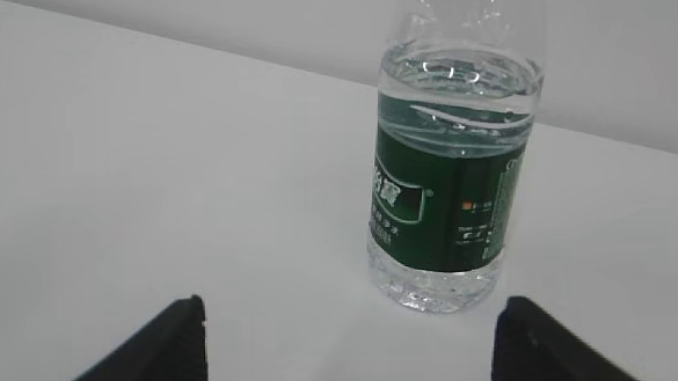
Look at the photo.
Input: How much more forward travel do the fingers need to be level with the bottle seen at <464, 57>?
A) 0.062 metres
B) 0.096 metres
Output: B
Input: So is the bottle seen at <464, 57> left of the fingers, or right of them?
A) right
B) left
Output: A
Input: Which way in the onboard image, up or down, gets the tool pointing at the bottle seen at <464, 57>?
A) up
B) down
Output: A
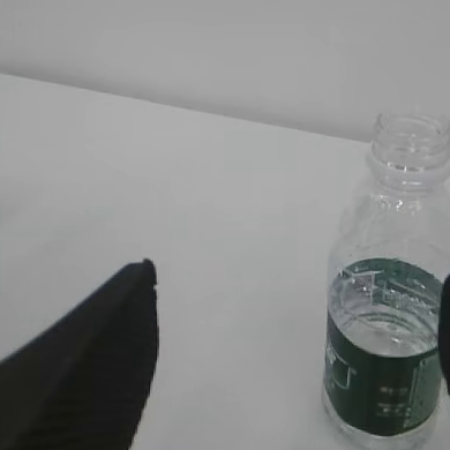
Input: How much more forward travel do the fingers need to be level with the bottle seen at <396, 248>?
A) 0.176 metres
B) 0.097 metres
Output: B
Input: So is the bottle seen at <396, 248> left of the fingers, or right of them?
A) right
B) left
Output: A
